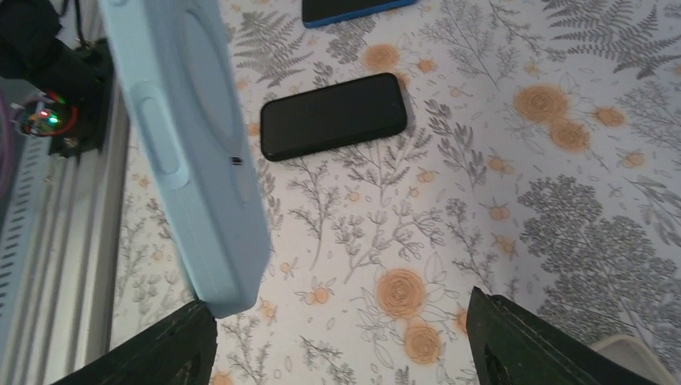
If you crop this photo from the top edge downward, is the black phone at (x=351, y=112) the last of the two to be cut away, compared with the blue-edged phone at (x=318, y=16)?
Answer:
Yes.
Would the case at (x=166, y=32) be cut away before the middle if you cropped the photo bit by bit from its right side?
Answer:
No.
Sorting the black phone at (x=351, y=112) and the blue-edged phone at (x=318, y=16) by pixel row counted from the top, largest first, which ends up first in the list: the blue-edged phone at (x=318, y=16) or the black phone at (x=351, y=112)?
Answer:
The black phone.
